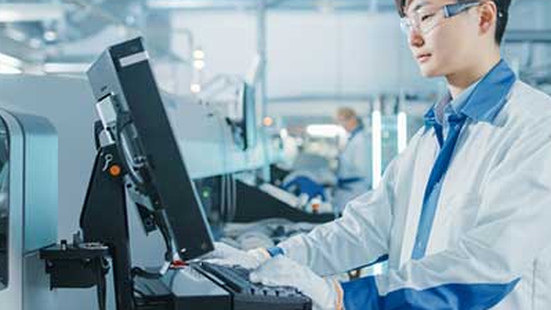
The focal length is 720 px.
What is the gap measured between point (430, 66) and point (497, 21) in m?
0.16

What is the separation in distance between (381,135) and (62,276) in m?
1.38

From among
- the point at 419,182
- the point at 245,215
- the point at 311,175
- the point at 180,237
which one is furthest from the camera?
the point at 311,175

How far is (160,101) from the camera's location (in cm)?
108

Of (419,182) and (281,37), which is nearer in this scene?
(419,182)

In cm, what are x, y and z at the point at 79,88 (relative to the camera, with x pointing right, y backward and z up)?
(-45, -168, 15)

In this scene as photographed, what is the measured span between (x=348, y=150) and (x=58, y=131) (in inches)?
152

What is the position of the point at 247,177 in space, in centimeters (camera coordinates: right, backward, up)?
(-17, -450, -14)

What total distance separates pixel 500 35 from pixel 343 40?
7.58m

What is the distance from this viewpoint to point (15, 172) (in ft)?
4.10

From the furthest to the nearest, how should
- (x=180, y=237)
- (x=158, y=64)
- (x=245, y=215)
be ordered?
1. (x=158, y=64)
2. (x=245, y=215)
3. (x=180, y=237)

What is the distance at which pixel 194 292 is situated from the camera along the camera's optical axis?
1.17 m

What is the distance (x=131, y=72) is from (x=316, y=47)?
788 cm

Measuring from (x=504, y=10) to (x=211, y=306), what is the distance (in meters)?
0.77

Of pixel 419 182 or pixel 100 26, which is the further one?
pixel 100 26

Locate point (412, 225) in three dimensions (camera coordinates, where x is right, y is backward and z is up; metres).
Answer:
(0.27, -1.42, -0.14)

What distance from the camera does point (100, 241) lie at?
1274 mm

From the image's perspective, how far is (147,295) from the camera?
121 centimetres

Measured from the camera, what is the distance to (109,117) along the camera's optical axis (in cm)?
117

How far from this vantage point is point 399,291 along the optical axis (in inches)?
43.1

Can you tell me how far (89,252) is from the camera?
1.27m

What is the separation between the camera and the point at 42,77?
1.68m
